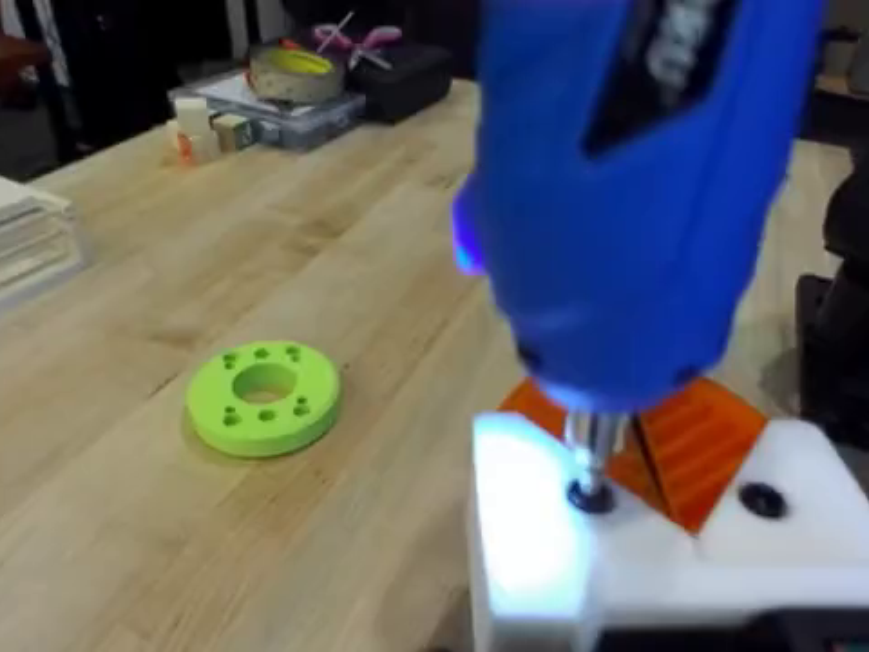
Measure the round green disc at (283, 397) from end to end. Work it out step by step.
Physical span ≈ 8.6 cm
Edge pixels: (187, 406), (340, 392)
Span in pixels = √((340 - 187)² + (406 - 392)²) = 154 px
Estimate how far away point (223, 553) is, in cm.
32.2
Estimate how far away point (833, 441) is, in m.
0.410
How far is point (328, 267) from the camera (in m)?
0.540
